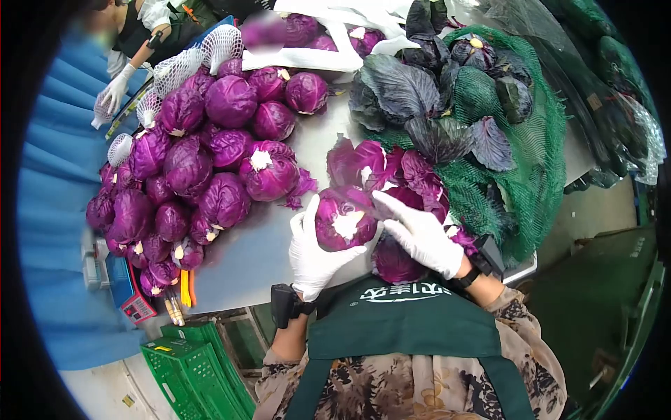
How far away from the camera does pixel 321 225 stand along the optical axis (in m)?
0.34

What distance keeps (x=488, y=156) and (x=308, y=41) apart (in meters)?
0.51

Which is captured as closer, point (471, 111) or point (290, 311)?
point (290, 311)

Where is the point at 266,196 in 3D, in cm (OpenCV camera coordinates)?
(-15.2, -2.9, 39.1)

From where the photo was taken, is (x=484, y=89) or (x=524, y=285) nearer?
(x=484, y=89)

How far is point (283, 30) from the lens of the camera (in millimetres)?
339

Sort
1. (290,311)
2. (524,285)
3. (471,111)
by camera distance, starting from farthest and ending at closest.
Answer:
(524,285) > (471,111) > (290,311)

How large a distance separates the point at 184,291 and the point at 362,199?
1.803ft

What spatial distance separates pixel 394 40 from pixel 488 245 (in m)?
0.41

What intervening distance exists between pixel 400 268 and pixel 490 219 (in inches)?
8.25

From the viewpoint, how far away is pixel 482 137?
1.331 feet

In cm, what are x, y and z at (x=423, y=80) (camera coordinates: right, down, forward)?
(14.5, -24.5, 32.6)

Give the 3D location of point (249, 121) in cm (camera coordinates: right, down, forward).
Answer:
(-21.4, -19.9, 41.4)

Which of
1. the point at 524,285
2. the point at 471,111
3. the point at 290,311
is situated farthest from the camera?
the point at 524,285

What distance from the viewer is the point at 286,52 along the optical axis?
1.214 feet

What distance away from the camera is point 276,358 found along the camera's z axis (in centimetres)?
29.9

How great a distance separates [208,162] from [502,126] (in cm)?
64.2

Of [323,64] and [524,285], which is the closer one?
[323,64]

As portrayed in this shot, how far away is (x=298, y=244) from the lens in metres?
0.35

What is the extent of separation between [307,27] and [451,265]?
567 millimetres

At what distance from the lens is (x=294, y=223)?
35.5cm

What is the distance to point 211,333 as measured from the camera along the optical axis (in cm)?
70.9

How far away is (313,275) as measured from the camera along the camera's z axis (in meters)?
0.34
